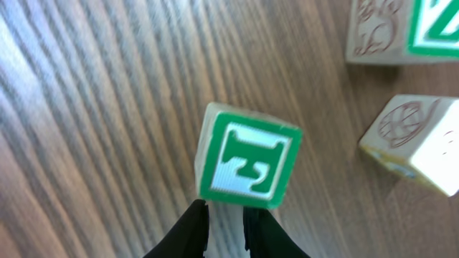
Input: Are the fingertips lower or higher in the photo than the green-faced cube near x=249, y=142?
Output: lower
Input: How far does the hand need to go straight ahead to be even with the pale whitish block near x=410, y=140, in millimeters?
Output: 10 millimeters
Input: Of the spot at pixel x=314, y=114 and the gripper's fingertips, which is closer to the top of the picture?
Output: the spot at pixel x=314, y=114
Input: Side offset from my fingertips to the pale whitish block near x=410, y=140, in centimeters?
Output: right: 7.3 centimeters
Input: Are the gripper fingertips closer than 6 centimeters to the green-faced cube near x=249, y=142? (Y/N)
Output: Y
